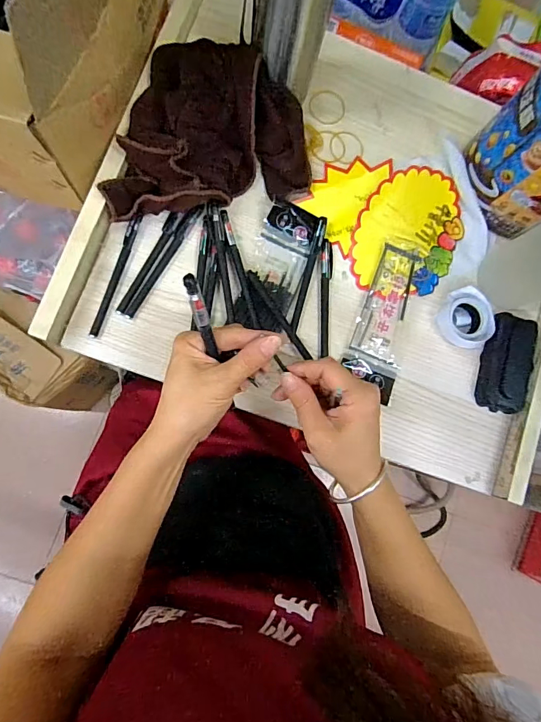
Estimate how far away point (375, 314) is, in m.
0.466
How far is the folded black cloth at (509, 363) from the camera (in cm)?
47.2
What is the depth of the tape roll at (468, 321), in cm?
47.5
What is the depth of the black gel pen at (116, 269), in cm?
43.8
